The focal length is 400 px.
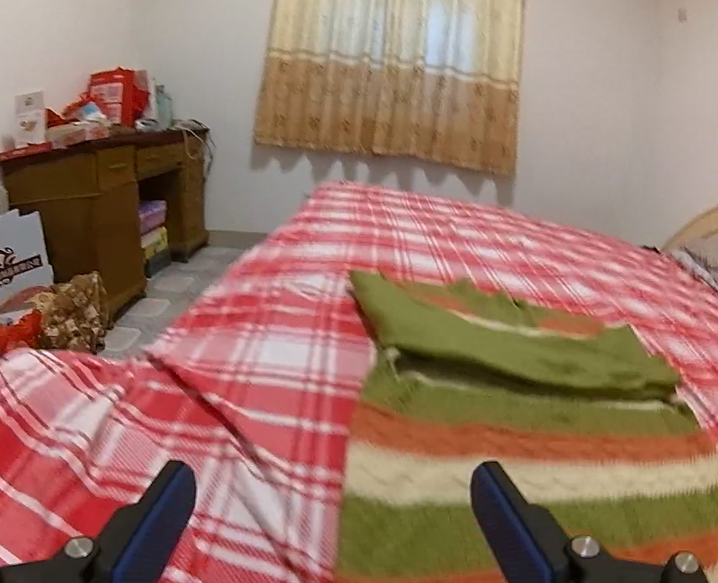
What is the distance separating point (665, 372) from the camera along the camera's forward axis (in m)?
0.363

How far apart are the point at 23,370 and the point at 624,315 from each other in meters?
0.849

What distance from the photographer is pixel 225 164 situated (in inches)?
87.38

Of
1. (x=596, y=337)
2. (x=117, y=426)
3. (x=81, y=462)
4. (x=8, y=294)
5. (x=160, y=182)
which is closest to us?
(x=81, y=462)

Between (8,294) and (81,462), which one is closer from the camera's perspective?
(81,462)

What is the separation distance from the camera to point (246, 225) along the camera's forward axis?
236.2 cm

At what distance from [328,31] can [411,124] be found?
2.366 feet

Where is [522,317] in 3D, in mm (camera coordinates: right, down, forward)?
(216, 28, 495)

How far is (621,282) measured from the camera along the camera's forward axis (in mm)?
825

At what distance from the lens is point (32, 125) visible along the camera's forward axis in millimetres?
1109

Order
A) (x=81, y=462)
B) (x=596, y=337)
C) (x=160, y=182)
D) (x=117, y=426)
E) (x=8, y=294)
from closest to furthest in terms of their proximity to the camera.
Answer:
(x=81, y=462)
(x=117, y=426)
(x=596, y=337)
(x=8, y=294)
(x=160, y=182)

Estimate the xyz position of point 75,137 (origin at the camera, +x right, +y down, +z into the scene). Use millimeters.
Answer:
(-991, -612, 1097)

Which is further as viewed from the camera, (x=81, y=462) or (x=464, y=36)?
(x=464, y=36)

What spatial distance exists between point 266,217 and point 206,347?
2102mm

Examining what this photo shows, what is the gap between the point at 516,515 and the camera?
7.8 centimetres

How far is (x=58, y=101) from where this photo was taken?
1.356 meters

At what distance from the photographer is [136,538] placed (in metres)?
0.062

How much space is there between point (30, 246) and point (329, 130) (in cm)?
159.7

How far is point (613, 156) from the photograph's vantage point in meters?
2.058

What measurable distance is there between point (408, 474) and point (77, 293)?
1.459 m

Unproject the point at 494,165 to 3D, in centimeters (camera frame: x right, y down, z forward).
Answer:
(77.8, -74.6, 213.4)

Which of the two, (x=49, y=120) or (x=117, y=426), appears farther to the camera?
(x=49, y=120)

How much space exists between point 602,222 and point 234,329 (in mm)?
2558
